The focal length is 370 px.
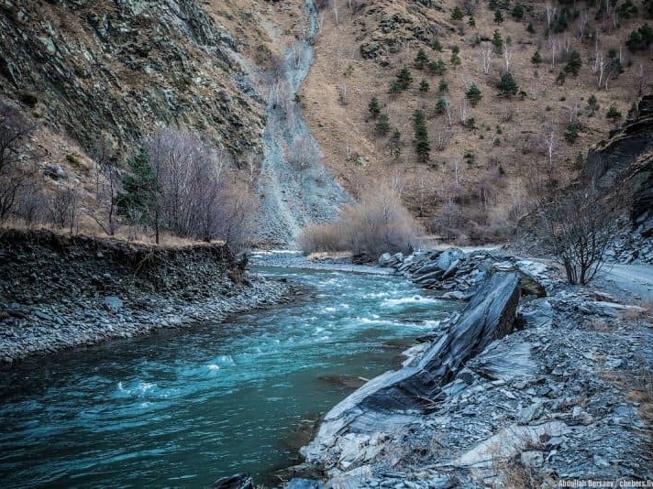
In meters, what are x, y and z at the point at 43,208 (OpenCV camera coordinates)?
(-12.06, -1.55, 16.14)

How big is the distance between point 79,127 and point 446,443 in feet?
135

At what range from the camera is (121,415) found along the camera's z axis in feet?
24.6

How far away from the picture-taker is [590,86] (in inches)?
2777

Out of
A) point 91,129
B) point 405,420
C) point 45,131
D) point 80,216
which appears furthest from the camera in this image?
point 91,129

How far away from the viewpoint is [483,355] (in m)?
7.22

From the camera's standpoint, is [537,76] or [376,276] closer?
[376,276]

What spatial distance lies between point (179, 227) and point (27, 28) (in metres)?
29.7

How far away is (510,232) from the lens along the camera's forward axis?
43080 millimetres

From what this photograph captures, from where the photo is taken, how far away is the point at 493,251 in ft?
108

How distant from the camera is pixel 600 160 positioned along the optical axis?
76.3 ft

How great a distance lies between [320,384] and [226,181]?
2265 cm

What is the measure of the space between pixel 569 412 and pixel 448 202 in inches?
2197

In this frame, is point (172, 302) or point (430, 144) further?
point (430, 144)

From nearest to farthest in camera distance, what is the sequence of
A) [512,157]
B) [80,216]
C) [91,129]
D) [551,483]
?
[551,483] < [80,216] < [91,129] < [512,157]

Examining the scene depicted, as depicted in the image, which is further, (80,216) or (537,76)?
(537,76)

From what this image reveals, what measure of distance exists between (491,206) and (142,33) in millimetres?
54787

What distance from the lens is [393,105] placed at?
7455cm

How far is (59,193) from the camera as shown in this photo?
857 inches

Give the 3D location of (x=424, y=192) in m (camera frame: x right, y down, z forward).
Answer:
(16.00, -8.46, 60.85)

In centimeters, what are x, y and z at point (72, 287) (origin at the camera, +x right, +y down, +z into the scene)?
(-873, 147, 1303)

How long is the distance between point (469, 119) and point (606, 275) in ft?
207

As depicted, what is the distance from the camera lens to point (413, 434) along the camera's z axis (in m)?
5.32
